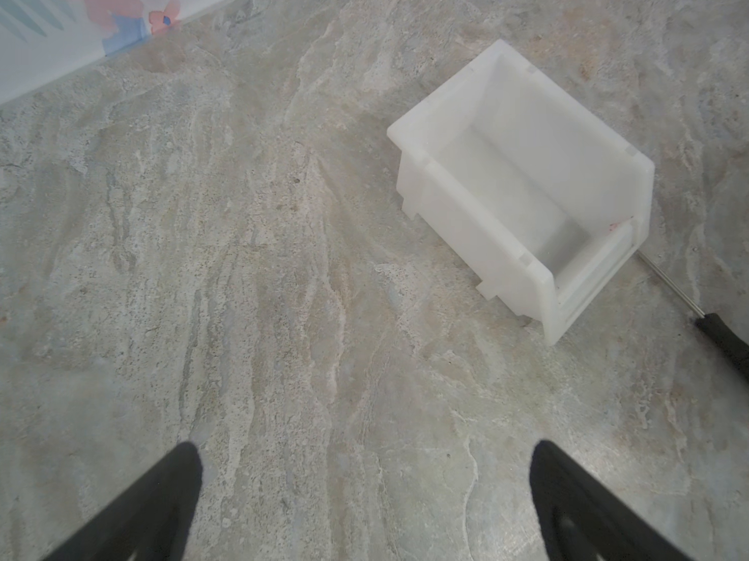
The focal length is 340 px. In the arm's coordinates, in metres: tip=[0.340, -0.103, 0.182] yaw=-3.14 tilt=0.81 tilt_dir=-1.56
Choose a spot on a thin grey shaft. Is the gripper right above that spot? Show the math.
Thin grey shaft: at (643, 257)
Going straight down, the gripper lands at: (371, 411)
Error right in the picture ≈ 0.226 m
Error up in the picture ≈ 0.110 m
Picture right, in the arm's axes = (cos(yaw), sin(yaw)) = (cos(-3.14), sin(-3.14)) = (-1.000, -0.002)
Picture up, in the arm's axes = (-sin(yaw), cos(yaw)) = (0.002, -1.000)
Move = error right * picture right + error up * picture up = 0.226 * (-1.000, -0.002) + 0.110 * (0.002, -1.000) = (-0.226, -0.110) m
Target = tip + move = (0.340, -0.103) + (-0.226, -0.110) = (0.114, -0.213) m
Length of the move = sqrt((-0.226)^2 + (-0.110)^2) = 0.251 m
Lined up (within 0.02 m)? 0.251 >= 0.02, so no
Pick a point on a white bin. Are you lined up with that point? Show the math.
White bin: at (527, 183)
Going straight down, the gripper lands at: (371, 411)
Error right in the picture ≈ 0.138 m
Error up in the picture ≈ 0.174 m
Picture right, in the arm's axes = (cos(yaw), sin(yaw)) = (cos(-3.14), sin(-3.14)) = (-1.000, -0.002)
Picture up, in the arm's axes = (-sin(yaw), cos(yaw)) = (0.002, -1.000)
Move = error right * picture right + error up * picture up = 0.138 * (-1.000, -0.002) + 0.174 * (0.002, -1.000) = (-0.138, -0.174) m
Target = tip + move = (0.340, -0.103) + (-0.138, -0.174) = (0.202, -0.277) m
Length of the move = sqrt((-0.138)^2 + (-0.174)^2) = 0.222 m
Lined up (within 0.02 m)? 0.222 >= 0.02, so no
